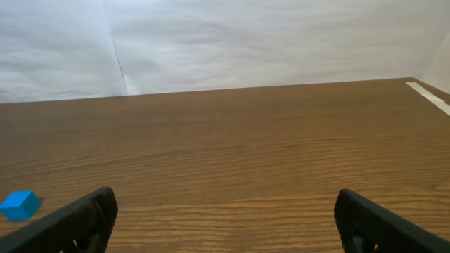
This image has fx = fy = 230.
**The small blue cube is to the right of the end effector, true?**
No.

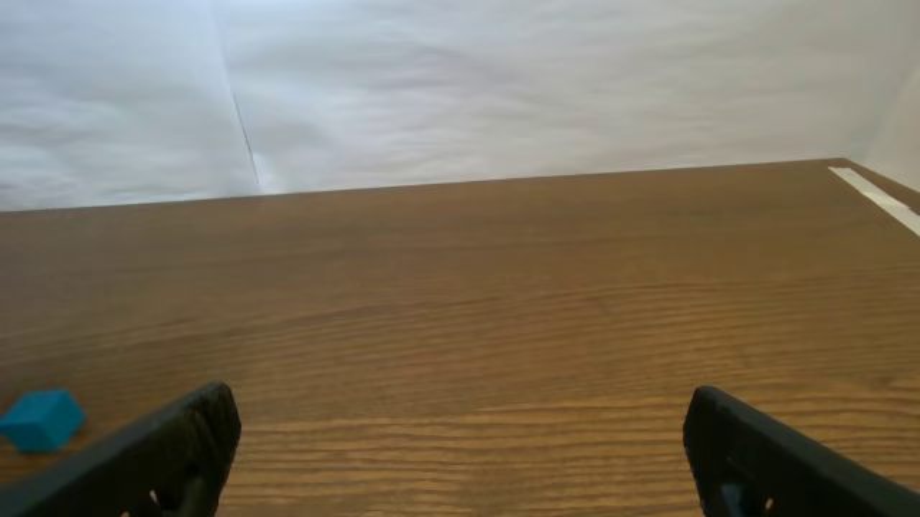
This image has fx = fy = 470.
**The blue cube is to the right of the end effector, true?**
No.

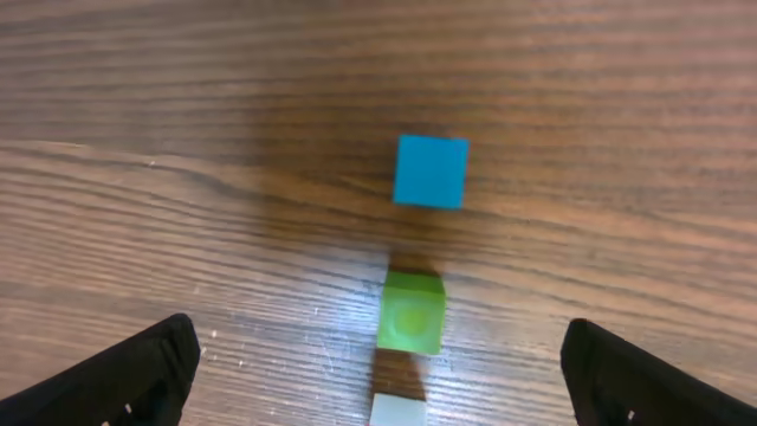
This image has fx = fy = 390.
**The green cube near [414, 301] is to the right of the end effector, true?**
Yes.

